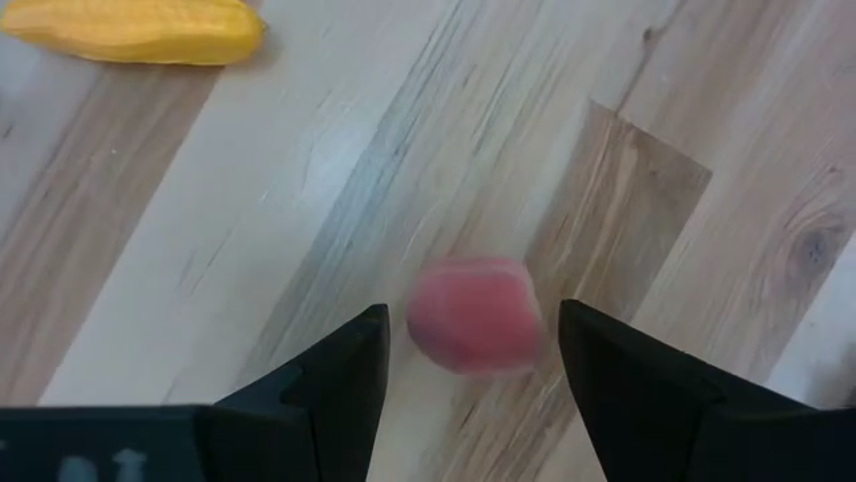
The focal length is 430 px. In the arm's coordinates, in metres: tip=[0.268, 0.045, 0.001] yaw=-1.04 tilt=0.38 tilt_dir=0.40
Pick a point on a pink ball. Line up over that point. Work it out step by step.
Pink ball: pixel (474, 313)
Where the gripper would land: (472, 321)
Offset right in the picture ≈ -0.002 m
Offset up in the picture ≈ 0.003 m
Picture right, in the arm's axes = (cos(yaw), sin(yaw)) = (cos(-1.04), sin(-1.04)) = (0.506, -0.862)
Picture up, in the arm's axes = (-sin(yaw), cos(yaw)) = (0.862, 0.506)
Move = offset right × picture right + offset up × picture up = -0.002 × (0.506, -0.862) + 0.003 × (0.862, 0.506) = (0.002, 0.003) m
Target = tip + move = (0.268, 0.045) + (0.002, 0.003) = (0.270, 0.048) m
Distance to move = √(0.002² + 0.003²) = 0.004 m
Lined up before moving (within 0.02 m)? 0.004 < 0.02, so yes
